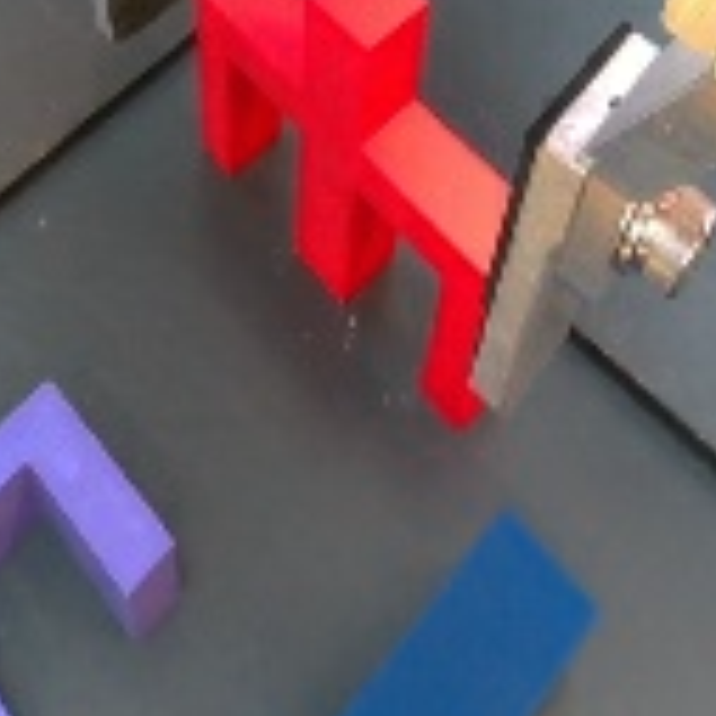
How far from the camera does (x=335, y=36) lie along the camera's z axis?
0.983 feet

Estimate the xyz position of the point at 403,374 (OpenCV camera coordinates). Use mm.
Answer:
(17, 5, 352)

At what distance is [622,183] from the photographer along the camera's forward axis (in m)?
0.112

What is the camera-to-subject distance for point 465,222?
299mm

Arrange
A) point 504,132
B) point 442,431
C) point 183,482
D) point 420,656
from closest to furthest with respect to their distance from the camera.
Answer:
point 420,656
point 183,482
point 442,431
point 504,132

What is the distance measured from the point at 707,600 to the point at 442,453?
0.320 ft

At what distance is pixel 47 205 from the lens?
37.3cm

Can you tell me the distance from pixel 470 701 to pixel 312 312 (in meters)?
0.144

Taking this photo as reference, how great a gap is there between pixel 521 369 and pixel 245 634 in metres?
0.183

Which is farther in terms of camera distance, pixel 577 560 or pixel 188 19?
pixel 188 19

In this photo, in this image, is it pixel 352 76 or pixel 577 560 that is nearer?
pixel 352 76

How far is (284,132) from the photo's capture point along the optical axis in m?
0.407

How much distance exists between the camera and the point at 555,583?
0.916 feet

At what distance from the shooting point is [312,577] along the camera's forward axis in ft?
1.018

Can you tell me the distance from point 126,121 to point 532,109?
0.181 metres

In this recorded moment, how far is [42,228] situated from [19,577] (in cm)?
12.3

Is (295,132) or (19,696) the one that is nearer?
(19,696)

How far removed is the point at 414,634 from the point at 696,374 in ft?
0.486

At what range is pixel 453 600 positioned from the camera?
27.3 cm

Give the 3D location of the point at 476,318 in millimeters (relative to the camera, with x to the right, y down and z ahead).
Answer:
(39, -10, 303)

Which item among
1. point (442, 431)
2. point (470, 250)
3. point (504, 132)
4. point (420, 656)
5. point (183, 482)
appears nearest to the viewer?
point (420, 656)

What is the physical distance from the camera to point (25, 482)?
0.289 meters

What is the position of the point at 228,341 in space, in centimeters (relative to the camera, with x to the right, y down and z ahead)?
(-5.2, -0.5, 35.1)
